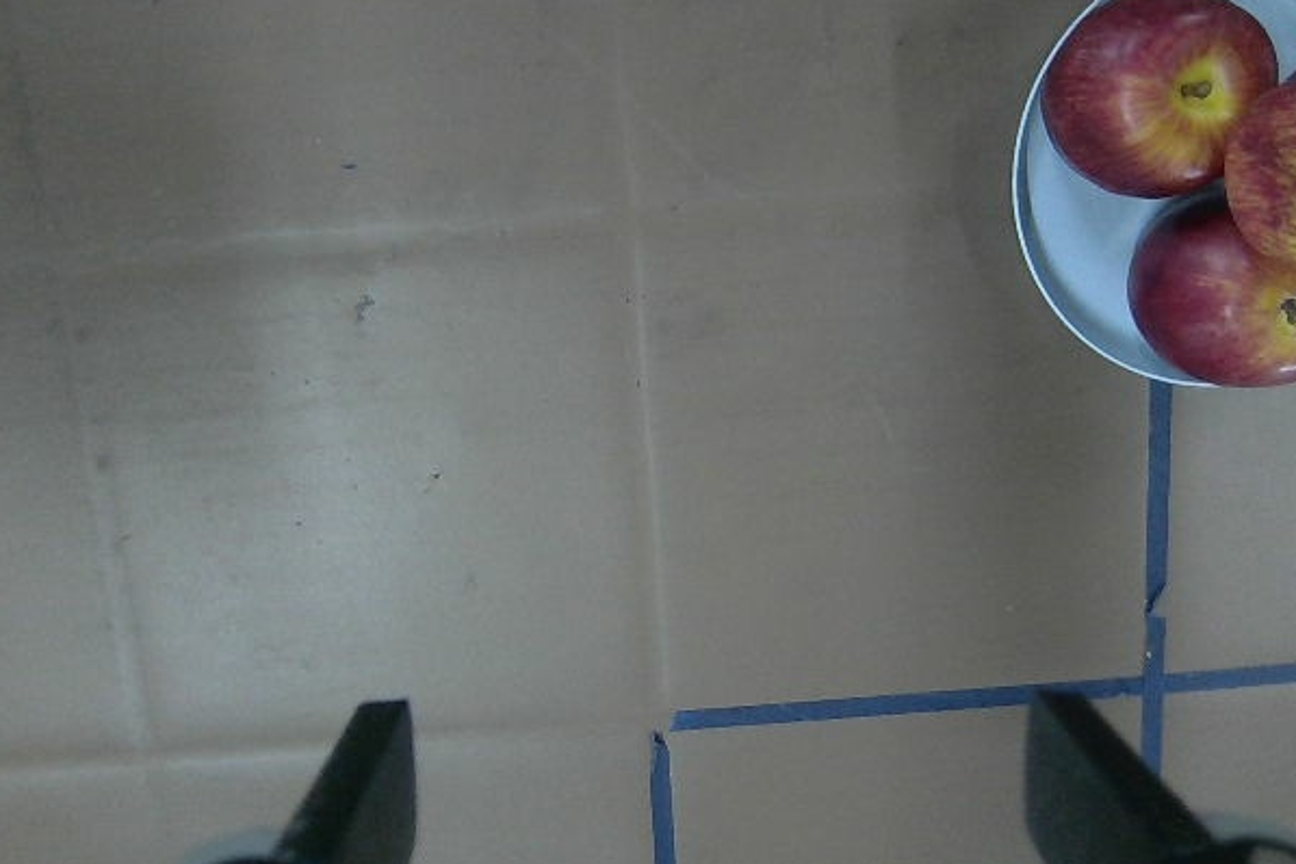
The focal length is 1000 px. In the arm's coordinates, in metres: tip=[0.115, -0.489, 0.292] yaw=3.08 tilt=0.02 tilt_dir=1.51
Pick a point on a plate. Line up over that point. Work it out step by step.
Plate: at (1034, 250)
Going straight down, the gripper lands at: (669, 415)
Error right in the picture ≈ 0.156 m
Error up in the picture ≈ 0.072 m
Picture right, in the arm's axes = (cos(yaw), sin(yaw)) = (cos(3.08), sin(3.08)) = (-0.998, 0.062)
Picture up, in the arm's axes = (-sin(yaw), cos(yaw)) = (-0.062, -0.998)
Move = error right · picture right + error up · picture up = 0.156 · (-0.998, 0.062) + 0.072 · (-0.062, -0.998) = (-0.160, -0.062) m
Target = tip + move = (0.115, -0.489) + (-0.160, -0.062) = (-0.045, -0.551) m
Distance to move = √((-0.160)² + (-0.062)²) = 0.172 m
Lined up already (within 0.02 m)? 0.172 ≥ 0.02, so no
